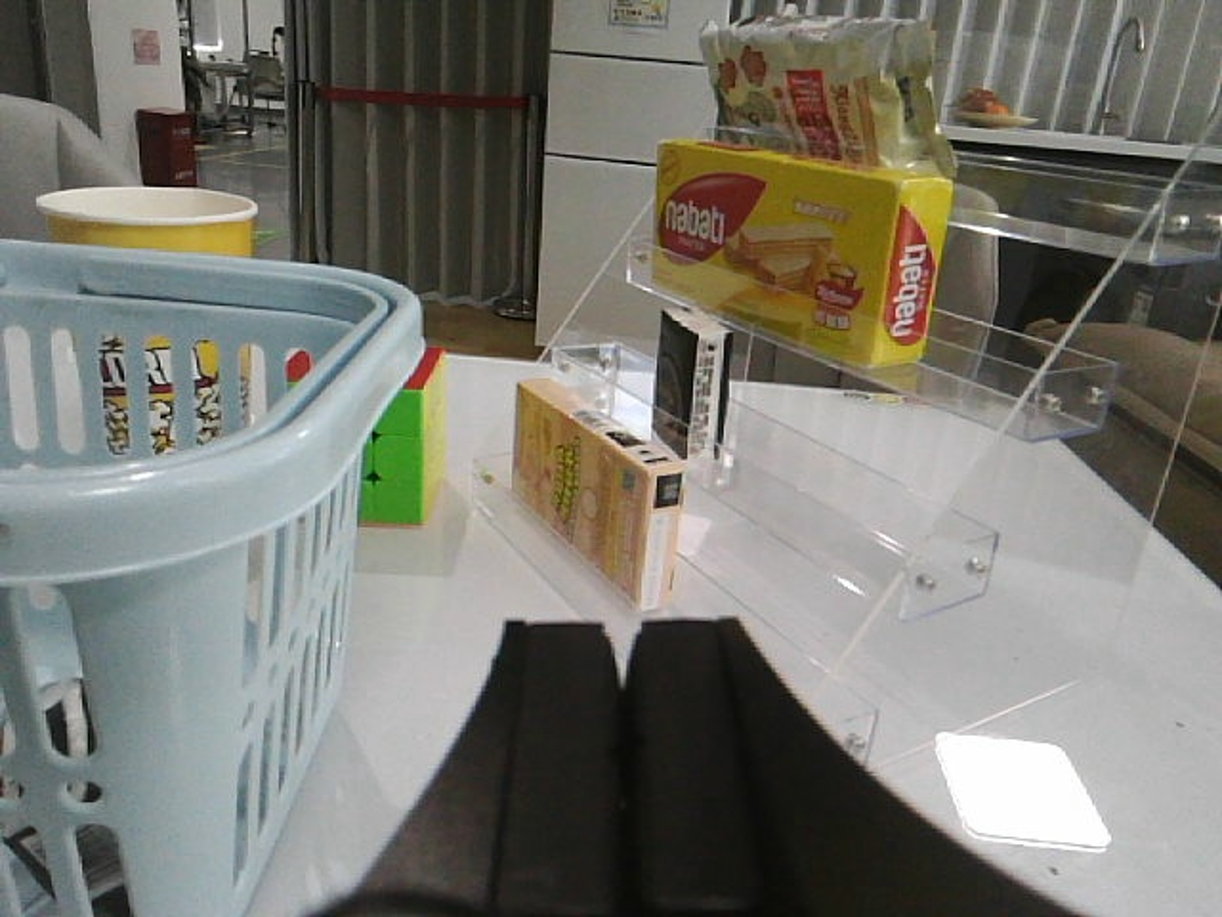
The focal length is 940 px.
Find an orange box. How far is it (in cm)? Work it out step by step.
Position in the image: (816, 253)
Edge pixels: (782, 334), (807, 159)
Apparent size = √((807 - 782)² + (334 - 159)²) = 177 px
Real size ≈ 9.1 cm
Depth = focal length · real size / apparent size = 940 · 9.1 / 177 = 48.3 cm
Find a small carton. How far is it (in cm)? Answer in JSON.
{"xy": [604, 486], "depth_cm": 50.7}
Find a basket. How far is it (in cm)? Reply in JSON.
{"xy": [180, 533], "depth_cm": 19.7}
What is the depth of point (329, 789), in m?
0.371
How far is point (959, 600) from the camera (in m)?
0.391
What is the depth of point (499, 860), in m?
0.072
